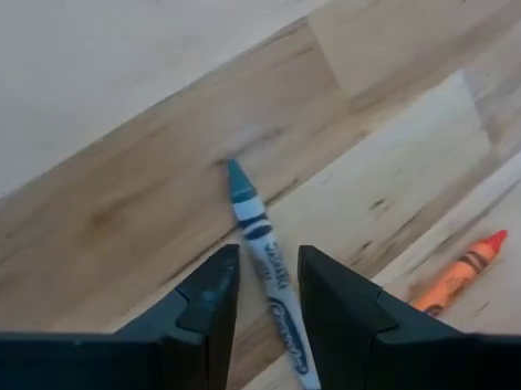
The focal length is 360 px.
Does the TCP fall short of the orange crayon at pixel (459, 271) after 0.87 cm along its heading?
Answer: Yes
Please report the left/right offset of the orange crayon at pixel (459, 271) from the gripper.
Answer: Right by 7.3 cm
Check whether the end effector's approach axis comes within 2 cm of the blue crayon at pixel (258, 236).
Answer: Yes
